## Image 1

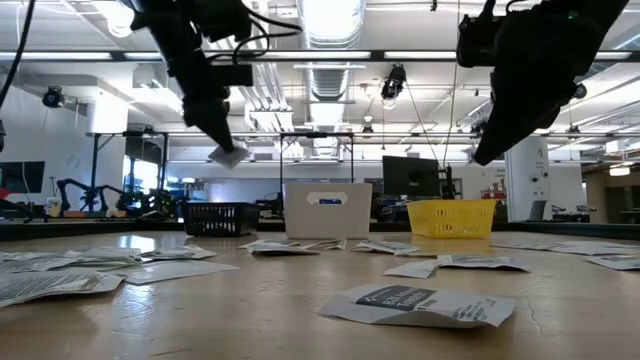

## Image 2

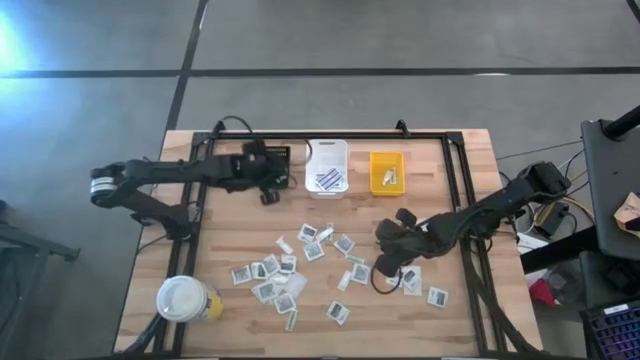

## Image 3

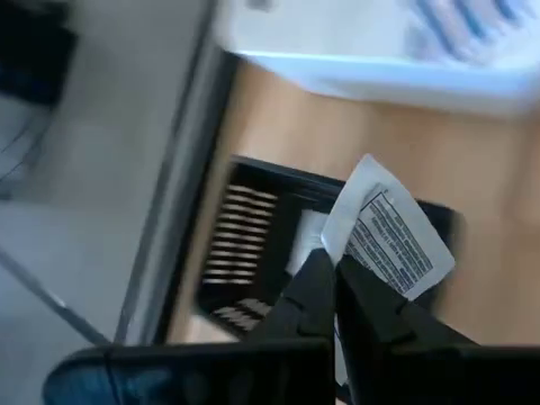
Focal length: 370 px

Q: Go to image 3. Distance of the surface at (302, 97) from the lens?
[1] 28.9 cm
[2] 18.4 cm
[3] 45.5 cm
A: 1
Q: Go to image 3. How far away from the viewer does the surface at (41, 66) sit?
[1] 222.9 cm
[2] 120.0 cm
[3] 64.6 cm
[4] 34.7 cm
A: 1
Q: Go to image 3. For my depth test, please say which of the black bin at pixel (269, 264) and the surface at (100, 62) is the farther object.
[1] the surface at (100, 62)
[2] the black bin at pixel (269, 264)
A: 1
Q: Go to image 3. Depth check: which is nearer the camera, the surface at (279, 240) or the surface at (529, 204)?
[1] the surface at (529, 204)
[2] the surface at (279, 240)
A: 1
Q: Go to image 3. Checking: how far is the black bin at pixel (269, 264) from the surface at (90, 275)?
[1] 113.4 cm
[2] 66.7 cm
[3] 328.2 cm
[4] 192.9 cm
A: 4
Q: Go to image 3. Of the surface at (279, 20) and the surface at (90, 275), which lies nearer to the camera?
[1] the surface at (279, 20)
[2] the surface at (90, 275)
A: 1
